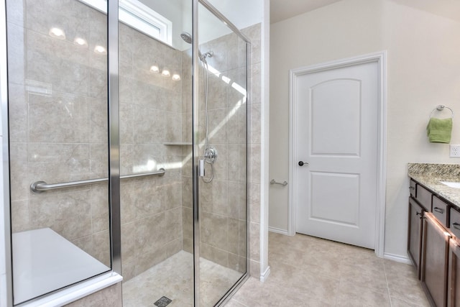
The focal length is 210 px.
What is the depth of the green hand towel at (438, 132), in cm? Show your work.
Edges: (439, 118), (439, 143)
True size ≈ 21.9 cm
Size in the image = 143 − 118 = 25 px
Distance = focal length × true size ÷ size in the image = 210 × 21.9 ÷ 25 = 184.0 cm
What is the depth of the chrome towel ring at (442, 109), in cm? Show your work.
Edges: (430, 113), (453, 114)
True size ≈ 20.9 cm
Size in the image = √((453 − 430)² + (114 − 113)²) = 23 px
Distance = focal length × true size ÷ size in the image = 210 × 20.9 ÷ 23 = 190.8 cm
